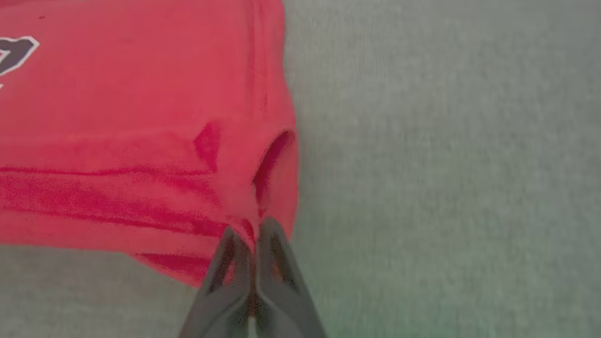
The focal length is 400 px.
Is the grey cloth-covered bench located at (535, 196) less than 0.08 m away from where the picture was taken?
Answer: nope
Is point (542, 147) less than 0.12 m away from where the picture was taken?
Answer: nope
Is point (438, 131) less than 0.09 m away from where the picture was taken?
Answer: nope
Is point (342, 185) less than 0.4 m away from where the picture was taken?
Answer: yep
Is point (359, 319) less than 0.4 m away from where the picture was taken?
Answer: yep
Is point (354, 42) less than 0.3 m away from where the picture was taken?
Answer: yep
